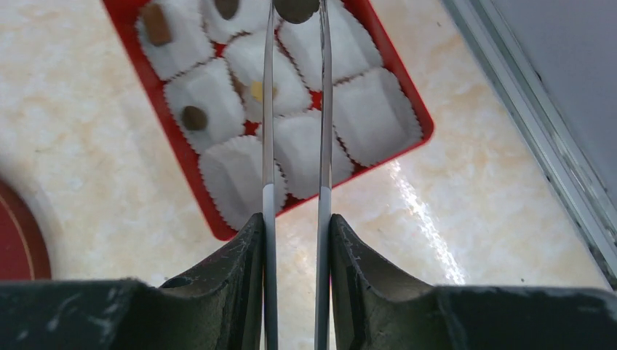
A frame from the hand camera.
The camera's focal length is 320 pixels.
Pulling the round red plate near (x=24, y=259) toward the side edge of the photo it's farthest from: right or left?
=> right
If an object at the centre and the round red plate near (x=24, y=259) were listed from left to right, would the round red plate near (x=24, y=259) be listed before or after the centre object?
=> before
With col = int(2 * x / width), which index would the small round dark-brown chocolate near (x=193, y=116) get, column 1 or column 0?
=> column 0
